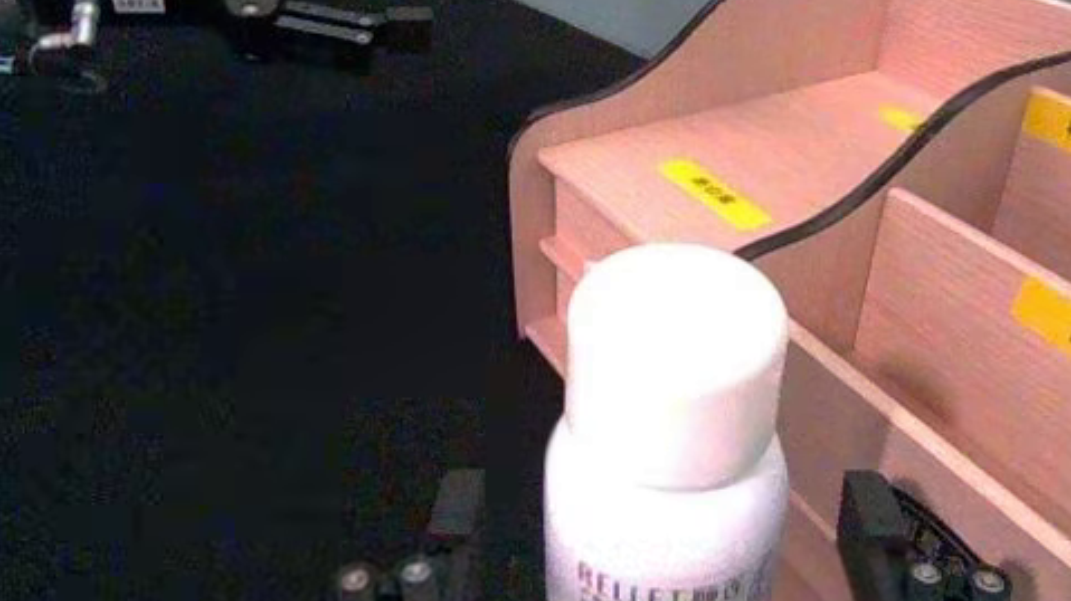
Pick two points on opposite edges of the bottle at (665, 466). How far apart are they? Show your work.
True span: about 4.1 cm
Opposite edges: (546, 466), (783, 466)
Span in the image = 783 - 546 = 237 px
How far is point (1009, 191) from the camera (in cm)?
29.2
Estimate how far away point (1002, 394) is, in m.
0.239
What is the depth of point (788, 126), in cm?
34.4
